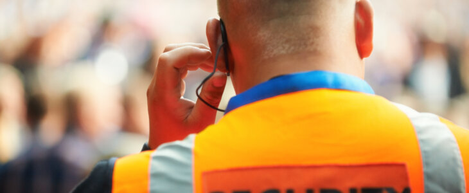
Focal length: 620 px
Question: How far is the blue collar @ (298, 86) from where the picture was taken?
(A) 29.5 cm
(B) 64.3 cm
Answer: (B)

